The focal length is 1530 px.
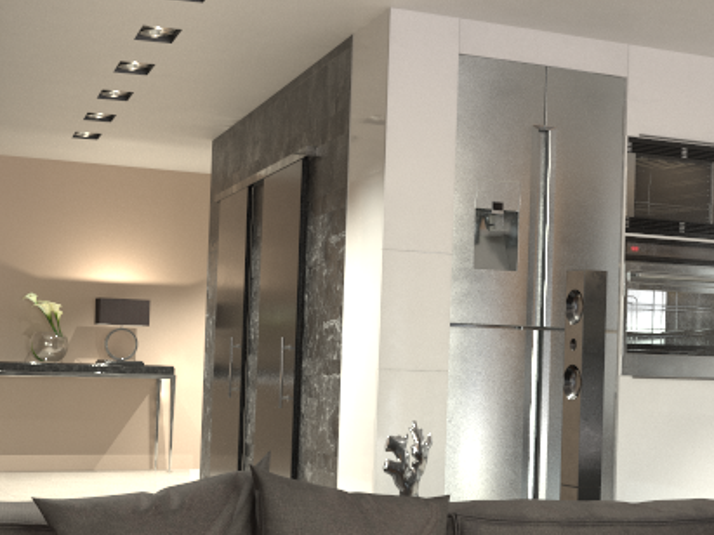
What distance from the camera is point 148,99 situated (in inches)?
371

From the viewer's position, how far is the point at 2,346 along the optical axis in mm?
12516

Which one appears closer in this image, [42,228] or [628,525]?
[628,525]

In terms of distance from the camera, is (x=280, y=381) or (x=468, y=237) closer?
(x=468, y=237)

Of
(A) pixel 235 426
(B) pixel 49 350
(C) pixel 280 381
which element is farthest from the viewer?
(B) pixel 49 350

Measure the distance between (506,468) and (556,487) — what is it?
276mm

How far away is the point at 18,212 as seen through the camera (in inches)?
496

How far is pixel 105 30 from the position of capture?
291 inches

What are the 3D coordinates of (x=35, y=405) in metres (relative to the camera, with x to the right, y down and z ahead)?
(-2.54, 1.11, 12.60)

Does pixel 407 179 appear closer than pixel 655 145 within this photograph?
Yes

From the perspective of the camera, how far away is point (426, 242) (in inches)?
260

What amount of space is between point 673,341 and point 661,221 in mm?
569

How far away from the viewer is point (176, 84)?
346 inches

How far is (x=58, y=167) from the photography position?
1274 cm

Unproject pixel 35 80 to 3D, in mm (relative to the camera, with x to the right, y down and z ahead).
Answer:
(-1789, -1049, 8926)

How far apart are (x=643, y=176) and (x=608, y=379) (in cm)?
97

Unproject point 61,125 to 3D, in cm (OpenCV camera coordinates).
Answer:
(-198, -96, 1073)

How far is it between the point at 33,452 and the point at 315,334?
18.4ft

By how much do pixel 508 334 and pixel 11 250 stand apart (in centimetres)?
676

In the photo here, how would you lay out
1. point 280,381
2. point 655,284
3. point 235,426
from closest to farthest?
point 655,284, point 280,381, point 235,426

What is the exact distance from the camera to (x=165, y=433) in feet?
42.6

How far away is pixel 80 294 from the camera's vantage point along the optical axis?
12.8 meters

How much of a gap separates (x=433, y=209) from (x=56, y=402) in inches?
266
